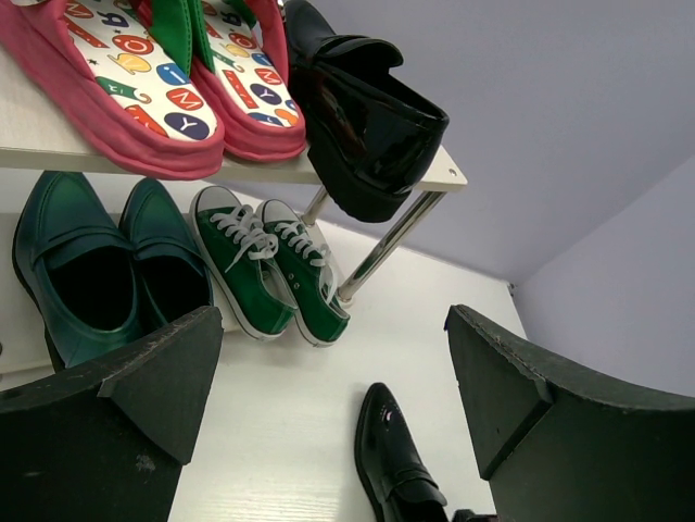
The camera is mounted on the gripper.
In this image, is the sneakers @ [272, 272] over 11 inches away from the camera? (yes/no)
Yes
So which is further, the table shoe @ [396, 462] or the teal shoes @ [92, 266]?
The table shoe
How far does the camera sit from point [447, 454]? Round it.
27 inches
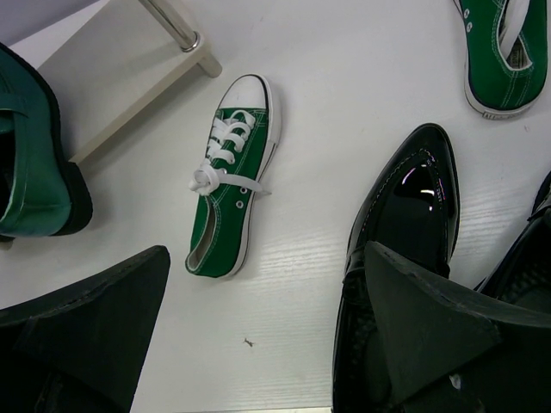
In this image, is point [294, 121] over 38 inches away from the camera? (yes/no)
No
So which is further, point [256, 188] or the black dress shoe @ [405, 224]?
Point [256, 188]
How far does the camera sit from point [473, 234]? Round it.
13 inches
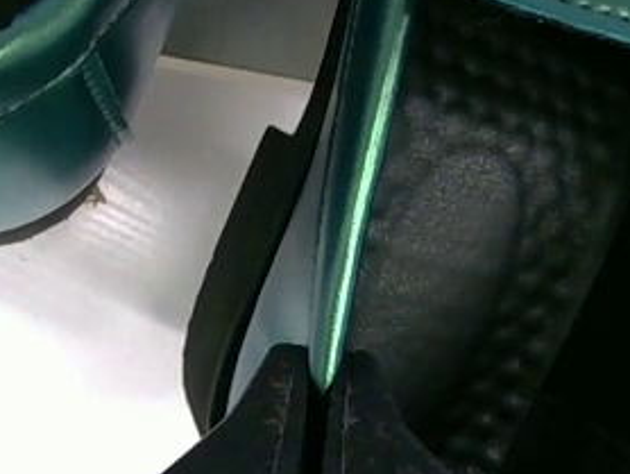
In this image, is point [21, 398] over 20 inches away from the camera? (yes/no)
No
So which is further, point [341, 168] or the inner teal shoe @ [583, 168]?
The inner teal shoe @ [583, 168]
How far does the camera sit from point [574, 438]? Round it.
6 inches
